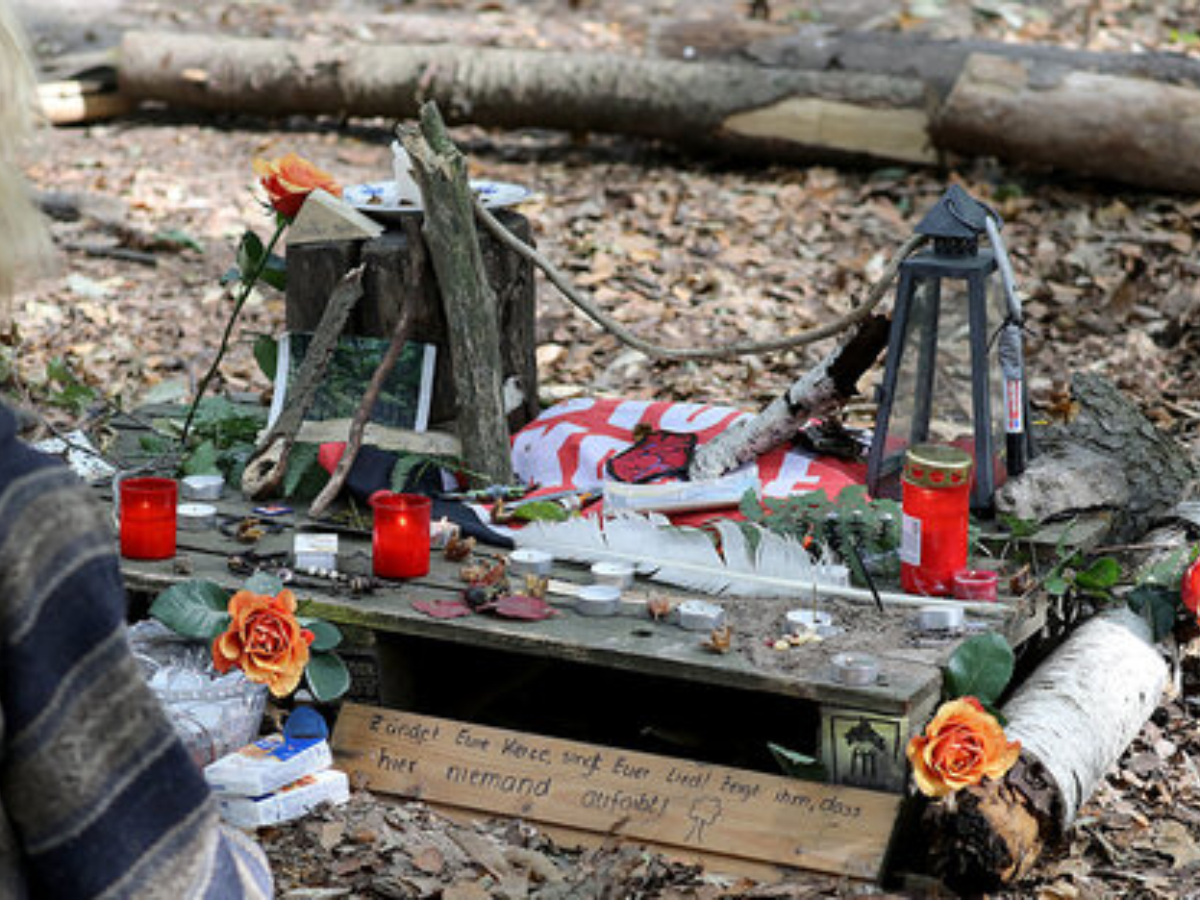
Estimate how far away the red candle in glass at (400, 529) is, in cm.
423.0
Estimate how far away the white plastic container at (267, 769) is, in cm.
380.8
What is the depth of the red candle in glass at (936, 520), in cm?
411.7
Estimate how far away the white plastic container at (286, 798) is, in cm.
377.7
